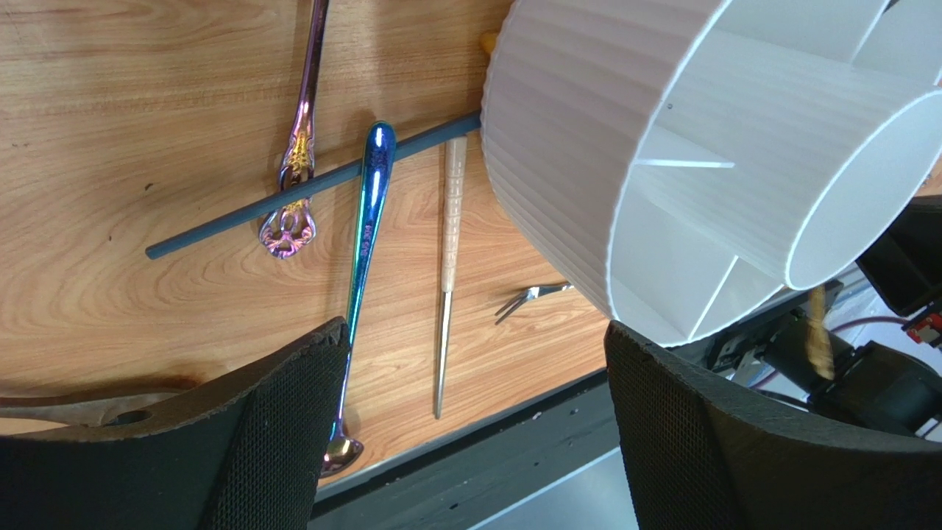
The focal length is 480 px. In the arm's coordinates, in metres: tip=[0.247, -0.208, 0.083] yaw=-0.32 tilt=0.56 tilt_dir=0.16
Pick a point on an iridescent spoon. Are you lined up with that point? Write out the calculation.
Iridescent spoon: at (368, 221)
Where the gripper would land: (388, 220)
Offset right in the image ~ -0.012 m
Offset up in the image ~ 0.010 m
Image right, in the arm's axes = (cos(yaw), sin(yaw)) = (cos(-0.32), sin(-0.32)) = (0.949, -0.315)
Image up, in the arm's axes = (-sin(yaw), cos(yaw)) = (0.315, 0.949)
Move = offset right * image right + offset up * image up = -0.012 * (0.949, -0.315) + 0.010 * (0.315, 0.949) = (-0.008, 0.013) m
Goal = tip + move = (0.247, -0.208) + (-0.008, 0.013) = (0.239, -0.195) m
Length of the move = sqrt((-0.008)**2 + 0.013**2) = 0.015 m
Lined up (within 0.02 m)? 0.015 < 0.02, so yes
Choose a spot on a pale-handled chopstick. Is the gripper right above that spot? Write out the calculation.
Pale-handled chopstick: at (448, 276)
Where the gripper would land: (388, 220)
Offset right in the image ~ 0.026 m
Offset up in the image ~ -0.037 m
Image right, in the arm's axes = (cos(yaw), sin(yaw)) = (cos(-0.32), sin(-0.32)) = (0.949, -0.315)
Image up, in the arm's axes = (-sin(yaw), cos(yaw)) = (0.315, 0.949)
Move = offset right * image right + offset up * image up = 0.026 * (0.949, -0.315) + (-0.037) * (0.315, 0.949) = (0.013, -0.043) m
Goal = tip + move = (0.247, -0.208) + (0.013, -0.043) = (0.260, -0.251) m
Length of the move = sqrt(0.013**2 + (-0.043)**2) = 0.045 m
Lined up (within 0.02 m)? 0.045 >= 0.02, so no
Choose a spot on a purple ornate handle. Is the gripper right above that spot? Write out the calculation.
Purple ornate handle: at (299, 132)
Where the gripper would land: (388, 220)
Offset right in the image ~ -0.030 m
Offset up in the image ~ 0.046 m
Image right, in the arm's axes = (cos(yaw), sin(yaw)) = (cos(-0.32), sin(-0.32)) = (0.949, -0.315)
Image up, in the arm's axes = (-sin(yaw), cos(yaw)) = (0.315, 0.949)
Move = offset right * image right + offset up * image up = -0.030 * (0.949, -0.315) + 0.046 * (0.315, 0.949) = (-0.014, 0.053) m
Goal = tip + move = (0.247, -0.208) + (-0.014, 0.053) = (0.233, -0.155) m
Length of the move = sqrt((-0.014)**2 + 0.053**2) = 0.055 m
Lined up (within 0.02 m)? 0.055 >= 0.02, so no
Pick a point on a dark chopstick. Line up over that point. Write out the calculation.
Dark chopstick: at (265, 206)
Where the gripper would land: (388, 220)
Offset right in the image ~ -0.046 m
Offset up in the image ~ 0.024 m
Image right, in the arm's axes = (cos(yaw), sin(yaw)) = (cos(-0.32), sin(-0.32)) = (0.949, -0.315)
Image up, in the arm's axes = (-sin(yaw), cos(yaw)) = (0.315, 0.949)
Move = offset right * image right + offset up * image up = -0.046 * (0.949, -0.315) + 0.024 * (0.315, 0.949) = (-0.036, 0.037) m
Goal = tip + move = (0.247, -0.208) + (-0.036, 0.037) = (0.211, -0.171) m
Length of the move = sqrt((-0.036)**2 + 0.037**2) = 0.052 m
Lined up to begin with (within 0.02 m)? 0.052 >= 0.02, so no
